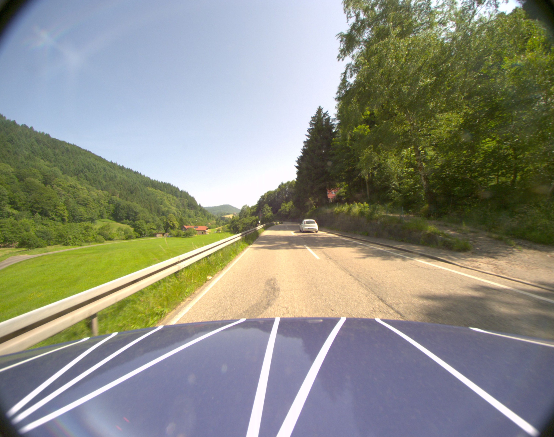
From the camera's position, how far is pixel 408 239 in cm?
1051

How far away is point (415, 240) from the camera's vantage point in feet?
32.8

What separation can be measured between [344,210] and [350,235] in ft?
17.3

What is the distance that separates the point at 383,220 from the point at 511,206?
223 inches

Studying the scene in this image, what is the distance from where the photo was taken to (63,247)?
7751 centimetres

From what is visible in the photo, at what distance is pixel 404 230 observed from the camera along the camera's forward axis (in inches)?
431

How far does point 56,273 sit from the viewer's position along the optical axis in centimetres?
3876

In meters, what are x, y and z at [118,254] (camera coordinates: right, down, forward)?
(-49.42, 10.41, 60.08)

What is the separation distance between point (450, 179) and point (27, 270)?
240ft

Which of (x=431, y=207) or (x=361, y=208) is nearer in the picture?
(x=431, y=207)

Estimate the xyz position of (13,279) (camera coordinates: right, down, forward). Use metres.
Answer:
(-48.27, 10.73, 35.49)

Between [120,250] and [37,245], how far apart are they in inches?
1176

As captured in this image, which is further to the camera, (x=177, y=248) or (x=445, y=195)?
(x=177, y=248)

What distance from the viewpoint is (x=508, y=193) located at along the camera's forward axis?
10.8 meters

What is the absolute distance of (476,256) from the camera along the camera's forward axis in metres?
6.85

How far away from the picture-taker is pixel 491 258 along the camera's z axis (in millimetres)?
6481

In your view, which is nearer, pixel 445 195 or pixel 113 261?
pixel 445 195

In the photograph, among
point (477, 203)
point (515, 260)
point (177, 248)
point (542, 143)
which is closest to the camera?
point (515, 260)

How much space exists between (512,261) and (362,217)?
10508mm

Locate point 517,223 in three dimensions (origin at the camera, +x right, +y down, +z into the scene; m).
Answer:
(10.32, 0.14, 8.38)

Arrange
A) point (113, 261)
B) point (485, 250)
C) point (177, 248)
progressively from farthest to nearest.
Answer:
point (177, 248) > point (113, 261) > point (485, 250)

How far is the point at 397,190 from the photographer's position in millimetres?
23595

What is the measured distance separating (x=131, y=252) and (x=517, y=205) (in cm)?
8276
